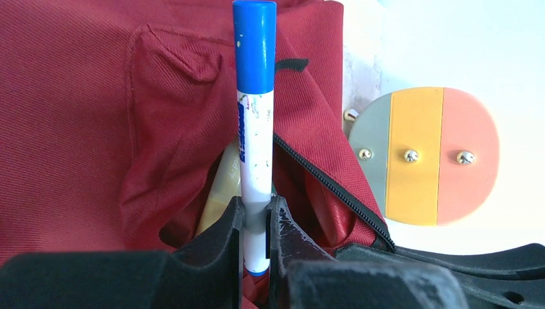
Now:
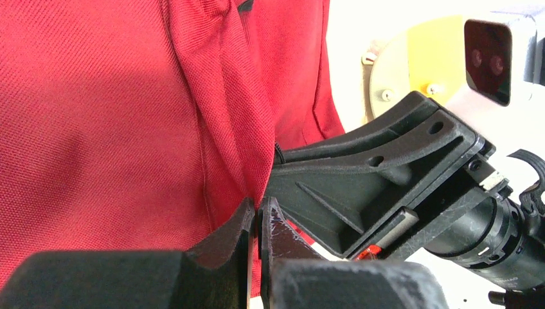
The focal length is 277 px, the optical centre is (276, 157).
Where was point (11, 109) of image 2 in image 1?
out of view
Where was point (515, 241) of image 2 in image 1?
out of view
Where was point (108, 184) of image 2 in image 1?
out of view
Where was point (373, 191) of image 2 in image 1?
hidden
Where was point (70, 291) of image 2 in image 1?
on the gripper
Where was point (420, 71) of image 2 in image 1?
[399, 136]
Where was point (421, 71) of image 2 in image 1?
[400, 135]
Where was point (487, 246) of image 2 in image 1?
out of view
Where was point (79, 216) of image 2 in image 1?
out of view
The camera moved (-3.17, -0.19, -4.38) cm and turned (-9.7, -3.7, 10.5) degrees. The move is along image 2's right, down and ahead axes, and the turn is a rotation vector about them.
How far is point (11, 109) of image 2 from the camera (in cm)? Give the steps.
Match in image 1: out of view, so can't triangulate
Estimated depth ≈ 10.3 cm
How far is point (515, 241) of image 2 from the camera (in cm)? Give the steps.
Match in image 1: out of view, so can't triangulate
Estimated depth ≈ 16.5 cm
